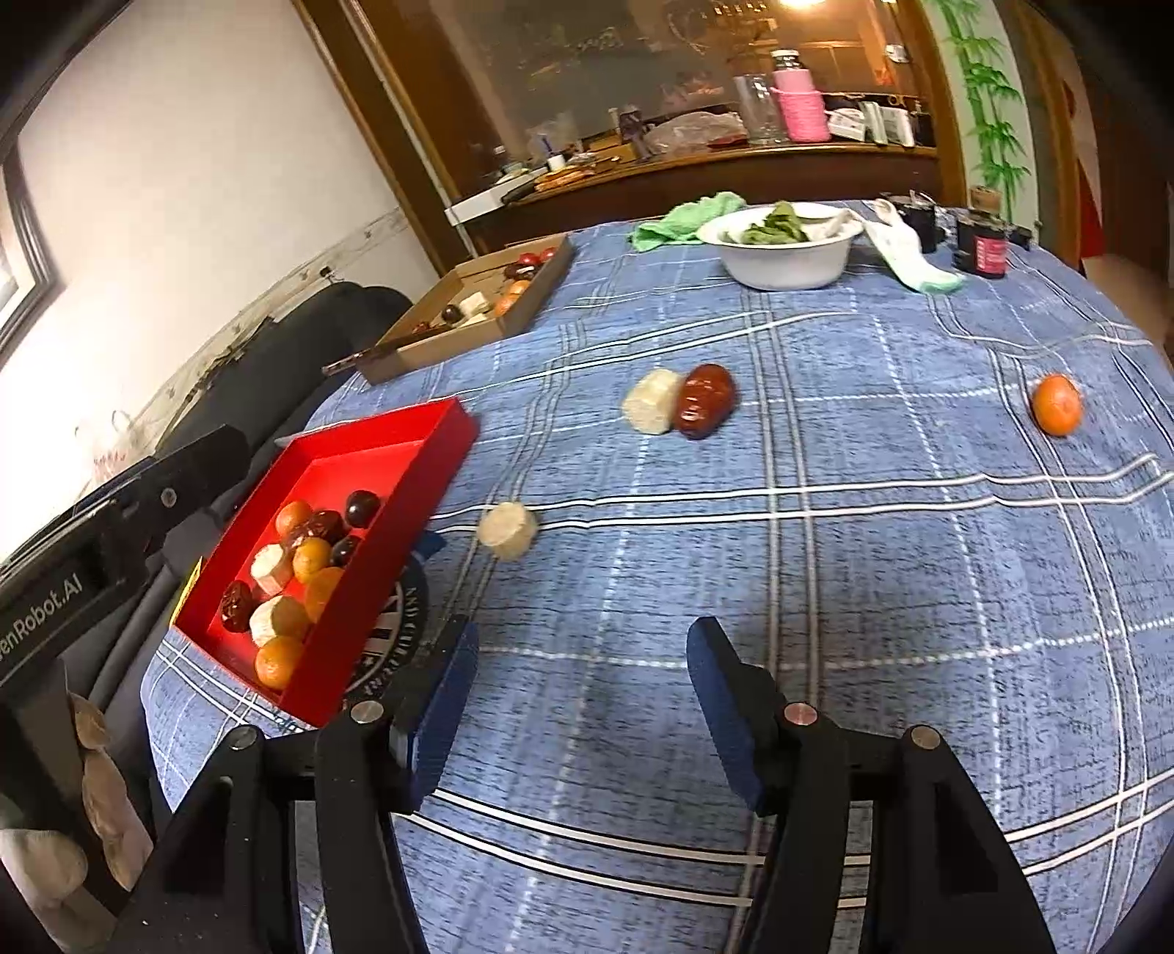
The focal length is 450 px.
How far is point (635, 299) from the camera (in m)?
0.40
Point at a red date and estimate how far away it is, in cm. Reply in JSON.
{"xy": [706, 400], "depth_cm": 22.8}
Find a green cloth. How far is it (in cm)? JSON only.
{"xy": [686, 219], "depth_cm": 48.6}
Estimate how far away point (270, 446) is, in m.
1.01
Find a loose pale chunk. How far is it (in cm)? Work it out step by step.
Location: (507, 529)
Edges: (490, 550), (527, 508)
Apparent size = √((527 - 490)² + (550 - 508)²) = 56 px
Actual size ≈ 2.8 cm
Distance from the camera = focal length × actual size / apparent size = 450 × 2.8 / 56 = 22.5 cm
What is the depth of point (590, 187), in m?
0.79
